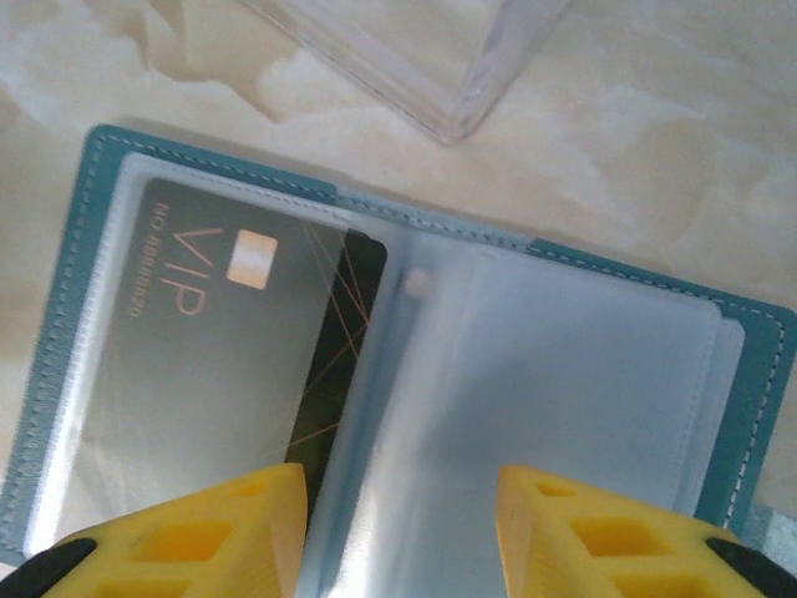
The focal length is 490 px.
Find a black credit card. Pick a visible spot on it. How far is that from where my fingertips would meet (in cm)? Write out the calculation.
Where the fingertips would meet: pixel (402, 489), depth ≈ 9.3 cm
Black credit card: pixel (244, 299), depth ≈ 10.3 cm
Forward = object depth - fingertip depth = 10.3 - 9.3 = 1.0 cm
Right of the fingertips ≈ -3.3 cm
Down from the fingertips ≈ -3.6 cm
Straight-line distance = sqrt(forward^2 + right^2 + down^2) = sqrt(1.0^2 + (-3.3)^2 + (-3.6)^2) = 5.0 cm
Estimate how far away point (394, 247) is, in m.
0.103
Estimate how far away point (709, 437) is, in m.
0.102
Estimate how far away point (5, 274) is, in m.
0.118
